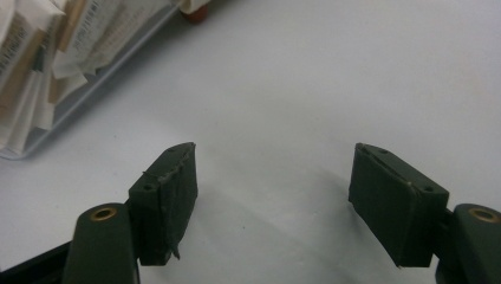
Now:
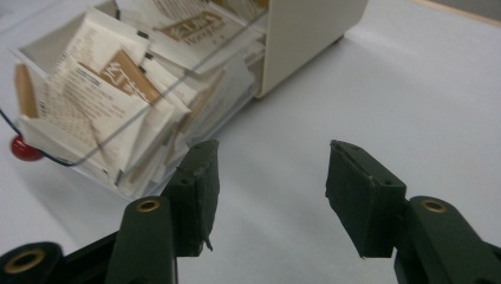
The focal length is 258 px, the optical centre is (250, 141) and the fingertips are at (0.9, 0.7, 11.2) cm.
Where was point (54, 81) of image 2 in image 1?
out of view
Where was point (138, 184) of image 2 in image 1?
[11, 130]
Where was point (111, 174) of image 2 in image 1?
out of view
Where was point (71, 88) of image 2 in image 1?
out of view
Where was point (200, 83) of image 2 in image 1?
out of view
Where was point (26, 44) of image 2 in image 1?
out of view
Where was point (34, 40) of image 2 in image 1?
out of view
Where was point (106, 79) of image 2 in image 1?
out of view
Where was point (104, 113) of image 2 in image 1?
out of view
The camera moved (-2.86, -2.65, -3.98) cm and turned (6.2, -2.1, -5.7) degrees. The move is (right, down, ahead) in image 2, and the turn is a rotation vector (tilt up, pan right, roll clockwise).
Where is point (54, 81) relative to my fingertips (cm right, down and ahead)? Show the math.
Same point in image 1: out of view, so can't triangulate
Depth by eye ≈ 15.1 cm
Right of the camera ≈ -11.6 cm
Down from the camera ≈ -3.6 cm
Offset = (right, down, depth) - fingertips = (-11.6, -3.6, 15.1) - (0.9, 0.7, 11.2) = (-12.5, -4.3, 3.9) cm
Between the fingers? no
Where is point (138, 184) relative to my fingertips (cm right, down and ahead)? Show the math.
Same point in image 1: (11, 130)
Lens distortion: small
Without the rotation = (11, 130) rotated by (-6.2, 2.1, 5.7) degrees = (30, 135)
Disparity in x = 30 - 138 = -108 px
Pixels from centre = 30 - 250 = -220 px
Depth = (focal length * move right - pixels from centre * move ahead) / disparity = (258 * (-2.86) - (-220) * (-3.98)) / (-108) = (-737.88 - 875.6) / (-108) = -1613.48 / (-108) = 14.9 cm
Right of the camera = (x - centre x) * depth / focal length = (138 - 250) * 14.9 / 258 = -6.5 cm
Down from the camera = (y - centre y) * depth / focal length = (184 - 141) * 14.9 / 258 = 2.5 cm
Offset = (right, down, depth) - fingertips = (-6.5, 2.5, 14.9) - (0.9, 0.7, 11.2) = (-7.4, 1.8, 3.7) cm
Between the fingers? no
